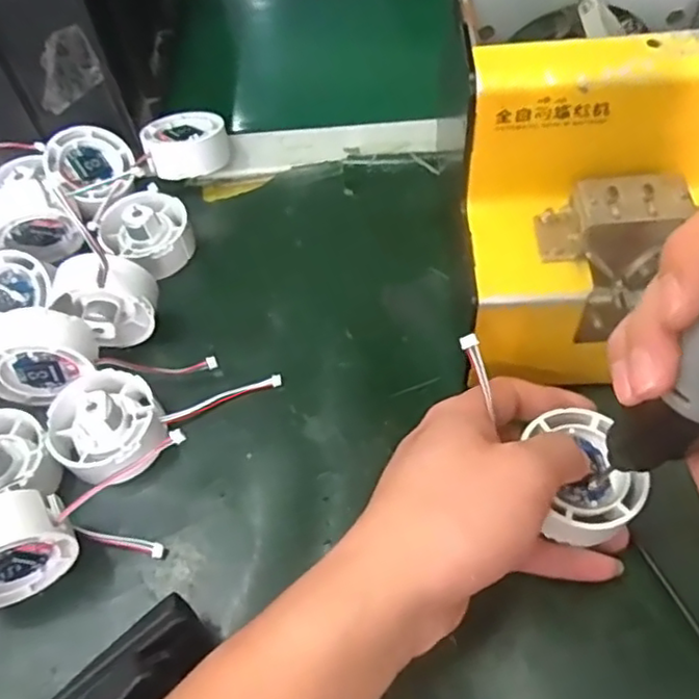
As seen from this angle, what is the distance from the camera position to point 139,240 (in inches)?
15.99

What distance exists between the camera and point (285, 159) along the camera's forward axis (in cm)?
46.3

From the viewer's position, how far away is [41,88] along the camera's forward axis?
41.8cm

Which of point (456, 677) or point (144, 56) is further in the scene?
point (144, 56)

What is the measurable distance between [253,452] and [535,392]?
142 millimetres

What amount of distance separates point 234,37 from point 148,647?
60.7cm

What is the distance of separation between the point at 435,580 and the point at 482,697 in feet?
0.29

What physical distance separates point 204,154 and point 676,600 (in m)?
0.36

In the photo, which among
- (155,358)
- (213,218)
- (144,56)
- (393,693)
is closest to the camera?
(393,693)

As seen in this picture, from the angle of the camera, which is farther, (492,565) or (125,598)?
(125,598)

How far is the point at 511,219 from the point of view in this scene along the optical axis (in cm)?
29.9

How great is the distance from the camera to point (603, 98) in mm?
260

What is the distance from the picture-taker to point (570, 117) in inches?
10.54

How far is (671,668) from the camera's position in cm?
26.8

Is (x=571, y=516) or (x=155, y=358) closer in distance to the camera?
(x=571, y=516)

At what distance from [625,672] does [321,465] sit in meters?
0.16

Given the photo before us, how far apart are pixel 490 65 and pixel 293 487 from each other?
0.20 m

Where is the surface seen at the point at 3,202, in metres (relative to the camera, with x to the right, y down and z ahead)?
(-0.211, -0.090, 0.407)

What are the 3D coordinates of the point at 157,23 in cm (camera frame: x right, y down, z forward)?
(-15.2, -25.9, 52.9)

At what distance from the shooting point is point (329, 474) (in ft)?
1.06

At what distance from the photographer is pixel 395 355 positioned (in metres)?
0.36

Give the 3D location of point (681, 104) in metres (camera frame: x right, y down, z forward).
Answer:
(0.129, -0.095, 0.259)

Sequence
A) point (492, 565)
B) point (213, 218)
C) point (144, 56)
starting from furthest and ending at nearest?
1. point (144, 56)
2. point (213, 218)
3. point (492, 565)
